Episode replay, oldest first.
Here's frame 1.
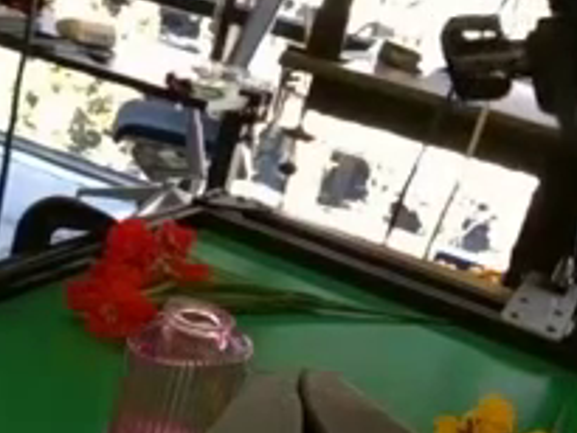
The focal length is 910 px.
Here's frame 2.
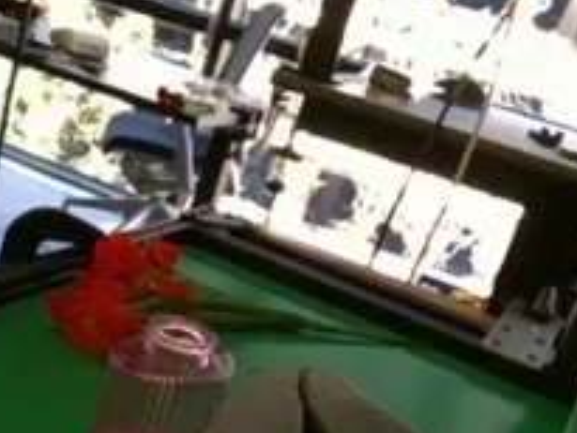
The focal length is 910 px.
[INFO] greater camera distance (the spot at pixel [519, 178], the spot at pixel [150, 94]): The spot at pixel [150, 94].
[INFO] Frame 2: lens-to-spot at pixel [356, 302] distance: 0.799 m.
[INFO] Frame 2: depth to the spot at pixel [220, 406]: 0.430 m.
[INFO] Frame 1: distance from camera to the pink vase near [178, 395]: 0.413 m.
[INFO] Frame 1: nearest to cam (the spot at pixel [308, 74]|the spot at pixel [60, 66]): The spot at pixel [308, 74].
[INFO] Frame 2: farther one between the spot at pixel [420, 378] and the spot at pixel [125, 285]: The spot at pixel [420, 378].
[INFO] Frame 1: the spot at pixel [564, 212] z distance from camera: 1.036 m.
